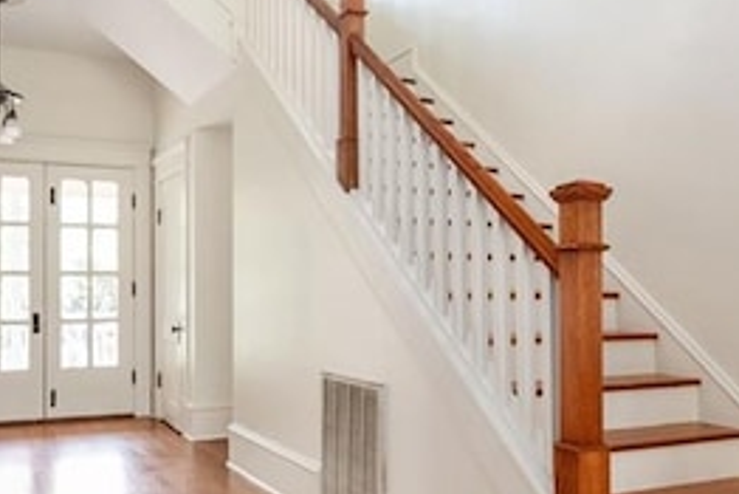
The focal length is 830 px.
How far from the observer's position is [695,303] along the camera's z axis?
134 inches

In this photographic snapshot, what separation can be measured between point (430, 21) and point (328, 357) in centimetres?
239

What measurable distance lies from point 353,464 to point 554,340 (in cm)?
145

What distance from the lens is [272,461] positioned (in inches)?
176

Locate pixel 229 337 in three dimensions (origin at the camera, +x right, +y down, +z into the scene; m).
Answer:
(-1.03, 0.68, 6.11)

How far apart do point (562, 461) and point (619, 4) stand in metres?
2.27

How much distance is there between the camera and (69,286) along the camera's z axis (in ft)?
23.1

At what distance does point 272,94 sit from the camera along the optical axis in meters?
4.51

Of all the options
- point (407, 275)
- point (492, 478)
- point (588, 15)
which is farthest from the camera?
point (588, 15)

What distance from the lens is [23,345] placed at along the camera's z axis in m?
6.88

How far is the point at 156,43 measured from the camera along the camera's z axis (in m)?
5.41

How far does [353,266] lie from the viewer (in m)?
3.66

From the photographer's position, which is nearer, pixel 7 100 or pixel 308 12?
pixel 308 12

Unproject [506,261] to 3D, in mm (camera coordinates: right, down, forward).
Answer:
(446, 51, 2694)

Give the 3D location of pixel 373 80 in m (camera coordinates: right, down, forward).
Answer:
(0.02, -0.69, 3.51)

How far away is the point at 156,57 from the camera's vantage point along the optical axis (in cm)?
561

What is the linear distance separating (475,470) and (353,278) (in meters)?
1.15

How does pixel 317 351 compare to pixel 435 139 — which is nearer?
pixel 435 139

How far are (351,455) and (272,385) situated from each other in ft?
3.41

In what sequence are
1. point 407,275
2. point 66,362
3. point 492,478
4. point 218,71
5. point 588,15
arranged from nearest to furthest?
point 492,478 < point 407,275 < point 588,15 < point 218,71 < point 66,362

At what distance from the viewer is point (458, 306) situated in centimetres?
294

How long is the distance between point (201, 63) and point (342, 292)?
223 centimetres

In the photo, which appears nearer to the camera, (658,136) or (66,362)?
(658,136)
